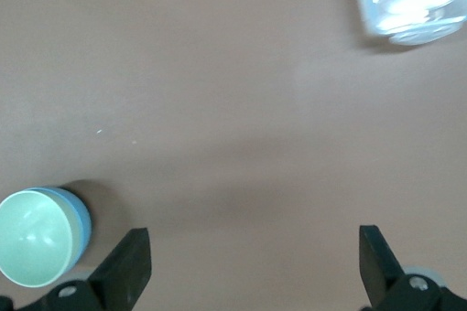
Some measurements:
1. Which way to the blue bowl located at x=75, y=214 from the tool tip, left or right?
Left, as far as I can tell.
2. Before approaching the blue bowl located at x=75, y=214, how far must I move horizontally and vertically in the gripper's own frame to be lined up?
Shift 0.273 m left and 0.135 m down.
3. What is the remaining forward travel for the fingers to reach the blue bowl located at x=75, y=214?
Estimated 0.322 m.
